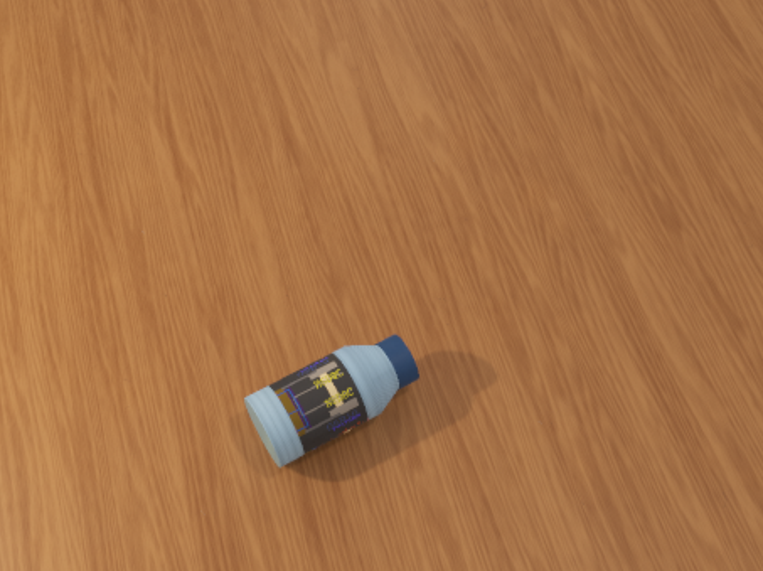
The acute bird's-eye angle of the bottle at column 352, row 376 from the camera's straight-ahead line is 60°.
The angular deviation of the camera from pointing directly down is 32°.
